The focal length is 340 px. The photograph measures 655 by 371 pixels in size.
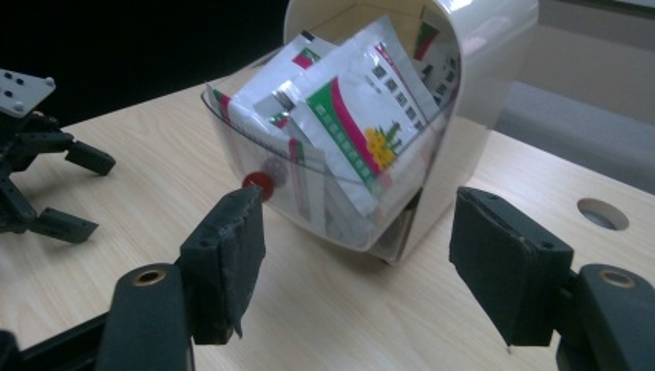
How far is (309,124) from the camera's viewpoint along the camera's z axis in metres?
0.146

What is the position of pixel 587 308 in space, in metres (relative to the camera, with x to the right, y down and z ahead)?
(0.046, 0.022, 0.059)

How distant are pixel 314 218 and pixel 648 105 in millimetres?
1518

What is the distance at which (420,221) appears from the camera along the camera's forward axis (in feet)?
0.839

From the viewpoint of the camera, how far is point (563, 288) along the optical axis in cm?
6.8

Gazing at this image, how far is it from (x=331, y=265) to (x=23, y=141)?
0.929 feet

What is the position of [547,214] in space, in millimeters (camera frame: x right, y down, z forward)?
(234, 31, 354)

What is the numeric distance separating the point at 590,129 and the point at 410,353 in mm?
2002

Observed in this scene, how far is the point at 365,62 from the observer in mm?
169

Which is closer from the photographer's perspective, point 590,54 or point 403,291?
point 403,291

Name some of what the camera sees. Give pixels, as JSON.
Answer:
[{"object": "red knob", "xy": [257, 180]}]

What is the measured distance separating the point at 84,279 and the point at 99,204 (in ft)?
0.283

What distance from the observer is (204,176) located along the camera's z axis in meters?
0.364

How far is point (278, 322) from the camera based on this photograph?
24.9cm

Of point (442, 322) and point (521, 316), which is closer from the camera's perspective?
point (521, 316)

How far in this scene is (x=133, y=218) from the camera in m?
0.313

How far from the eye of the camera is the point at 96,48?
0.688m

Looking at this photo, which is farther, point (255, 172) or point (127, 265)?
point (127, 265)
